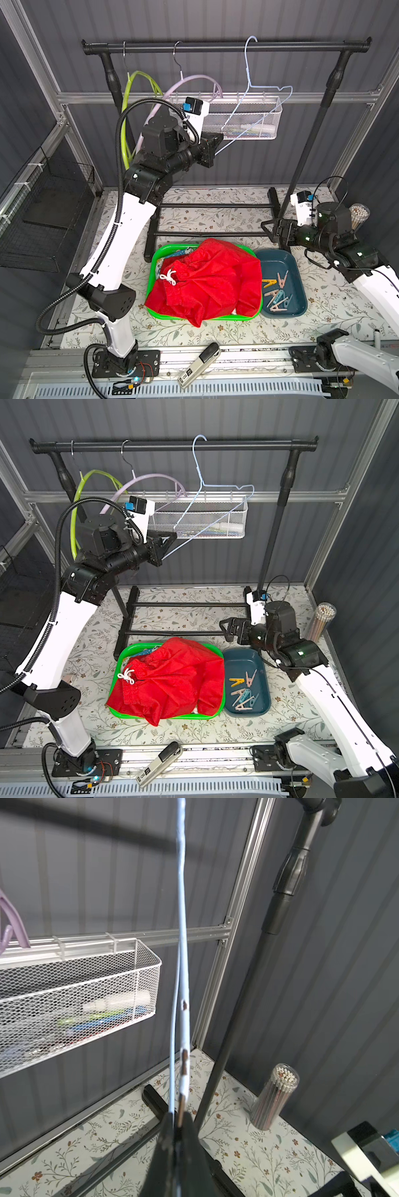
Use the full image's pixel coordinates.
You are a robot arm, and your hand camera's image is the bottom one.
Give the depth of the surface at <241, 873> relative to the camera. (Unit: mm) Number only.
661
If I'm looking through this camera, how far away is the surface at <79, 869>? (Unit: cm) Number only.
33.4
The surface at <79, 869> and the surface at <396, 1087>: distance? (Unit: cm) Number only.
80.4
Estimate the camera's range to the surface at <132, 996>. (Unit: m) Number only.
0.424
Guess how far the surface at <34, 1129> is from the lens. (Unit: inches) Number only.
19.8
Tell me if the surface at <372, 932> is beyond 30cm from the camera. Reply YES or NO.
YES.
